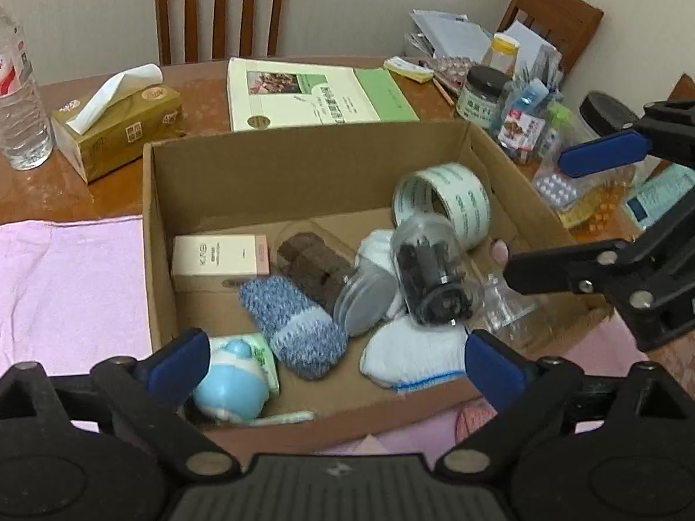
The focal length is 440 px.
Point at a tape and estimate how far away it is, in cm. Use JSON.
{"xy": [448, 201], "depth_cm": 34.9}
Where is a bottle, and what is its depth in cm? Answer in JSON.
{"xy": [9, 83], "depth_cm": 33.1}
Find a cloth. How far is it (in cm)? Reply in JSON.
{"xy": [3, 300], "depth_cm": 29.5}
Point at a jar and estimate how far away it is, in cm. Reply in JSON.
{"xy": [431, 274], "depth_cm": 29.1}
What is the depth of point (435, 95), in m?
0.656
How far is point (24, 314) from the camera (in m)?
0.293
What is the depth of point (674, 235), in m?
0.103
